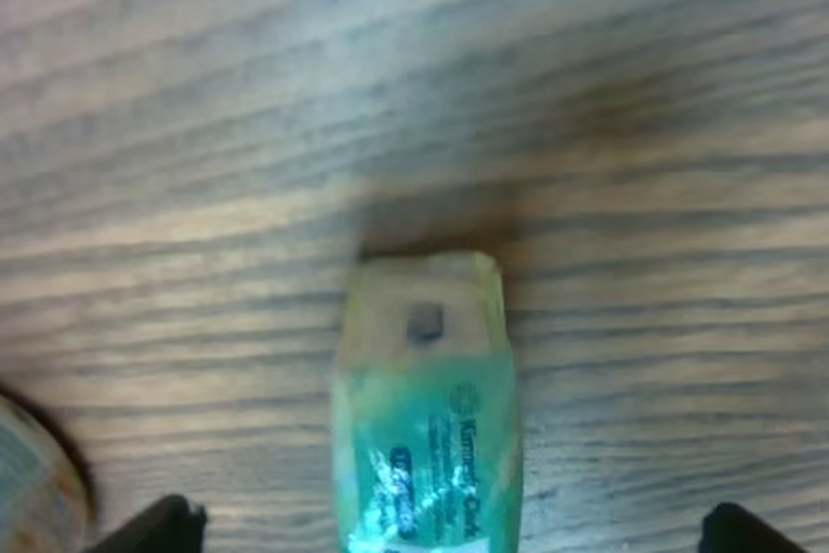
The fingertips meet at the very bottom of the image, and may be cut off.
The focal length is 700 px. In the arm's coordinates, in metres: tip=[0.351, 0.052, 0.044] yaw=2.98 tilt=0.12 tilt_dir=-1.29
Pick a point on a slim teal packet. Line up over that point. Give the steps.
Slim teal packet: at (427, 435)
Going straight down, the gripper lands at: (468, 537)
Error right in the picture ≈ -0.006 m
Error up in the picture ≈ 0.016 m
Picture right, in the arm's axes = (cos(yaw), sin(yaw)) = (cos(2.98), sin(2.98)) = (-0.987, 0.161)
Picture up, in the arm's axes = (-sin(yaw), cos(yaw)) = (-0.161, -0.987)
Move = error right × picture right + error up × picture up = -0.006 × (-0.987, 0.161) + 0.016 × (-0.161, -0.987) = (0.003, -0.017) m
New position = tip + move = (0.351, 0.052) + (0.003, -0.017) = (0.354, 0.035) m
Length of the move = √(0.003² + (-0.017)²) = 0.017 m
Lined up already (within 0.02 m)? 0.017 < 0.02, so yes
